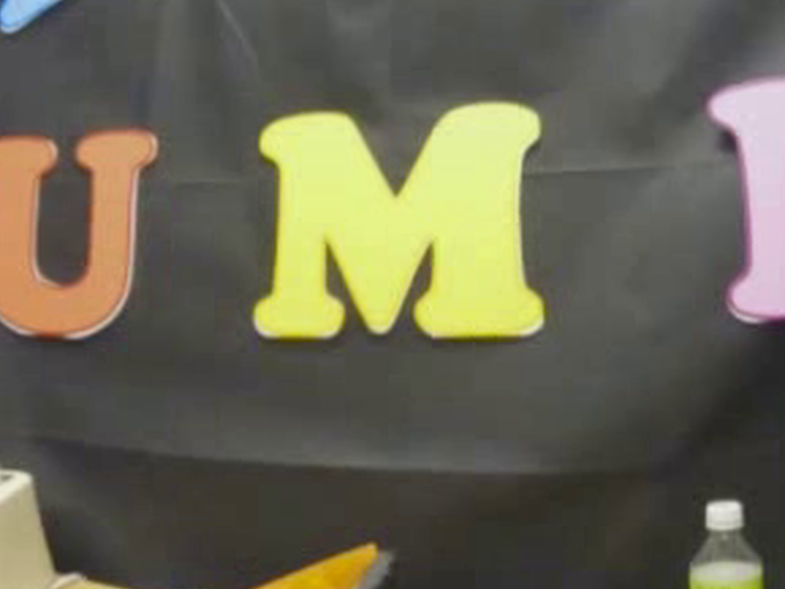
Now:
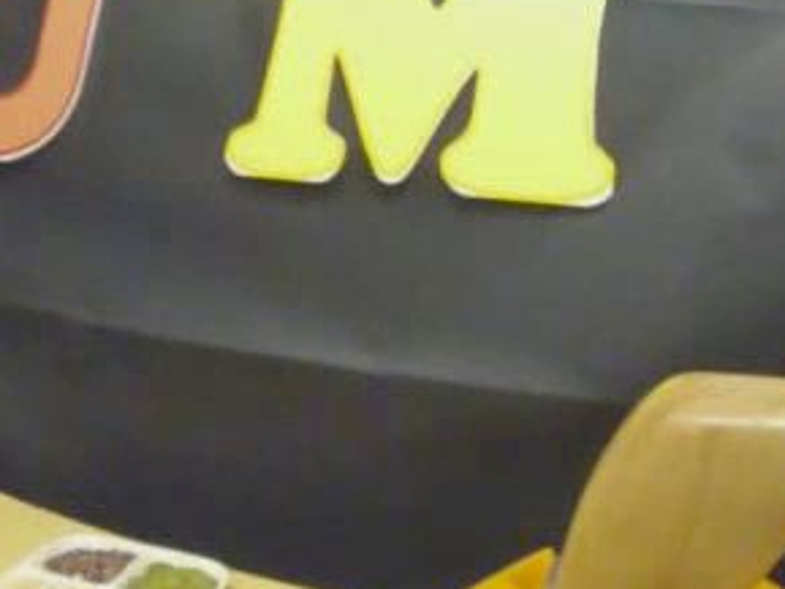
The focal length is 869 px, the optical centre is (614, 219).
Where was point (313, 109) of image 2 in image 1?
[315, 282]
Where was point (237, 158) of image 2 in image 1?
[263, 323]
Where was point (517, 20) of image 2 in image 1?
[456, 200]
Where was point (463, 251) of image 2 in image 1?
[440, 376]
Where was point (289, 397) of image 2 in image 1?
[330, 493]
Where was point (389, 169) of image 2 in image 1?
[378, 322]
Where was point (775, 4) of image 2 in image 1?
[649, 161]
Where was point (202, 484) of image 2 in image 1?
[273, 564]
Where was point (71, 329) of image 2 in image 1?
[156, 459]
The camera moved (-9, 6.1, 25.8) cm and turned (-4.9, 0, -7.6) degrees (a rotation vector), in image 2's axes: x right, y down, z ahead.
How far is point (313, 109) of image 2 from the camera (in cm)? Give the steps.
Same point in image 1: (315, 282)
Lens distortion: too large to triangulate
Estimated depth ≈ 75.1 cm
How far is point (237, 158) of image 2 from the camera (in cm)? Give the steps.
Same point in image 1: (263, 323)
Lens distortion: too large to triangulate
Estimated depth ≈ 74.9 cm
